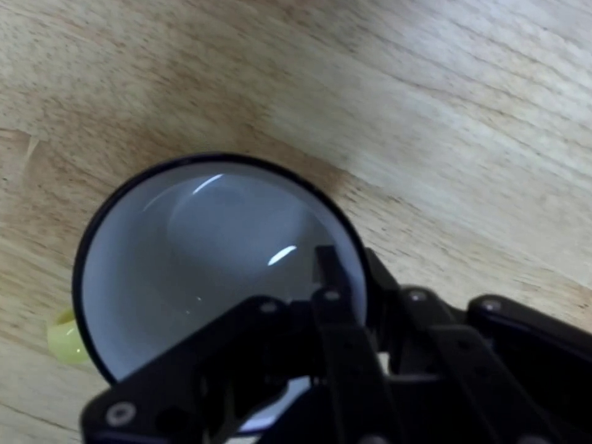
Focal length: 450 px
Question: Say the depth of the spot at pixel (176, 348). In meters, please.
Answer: 0.101 m.

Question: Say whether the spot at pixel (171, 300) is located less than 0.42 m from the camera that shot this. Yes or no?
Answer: Yes.

